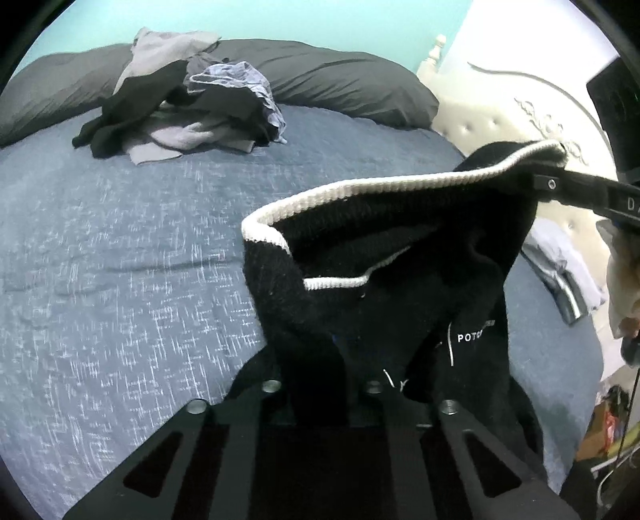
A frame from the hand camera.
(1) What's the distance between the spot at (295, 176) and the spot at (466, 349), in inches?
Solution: I'd say 13.1 inches.
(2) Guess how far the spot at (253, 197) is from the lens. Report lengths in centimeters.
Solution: Roughly 30.5 centimeters from the viewpoint.
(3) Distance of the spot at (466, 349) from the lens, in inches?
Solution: It's 5.8 inches away.
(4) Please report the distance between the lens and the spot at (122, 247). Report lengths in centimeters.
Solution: 18.8 centimeters or so.
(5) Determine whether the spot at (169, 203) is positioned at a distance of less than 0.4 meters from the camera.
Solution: yes
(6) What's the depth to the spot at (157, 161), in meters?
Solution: 0.282 meters from the camera.
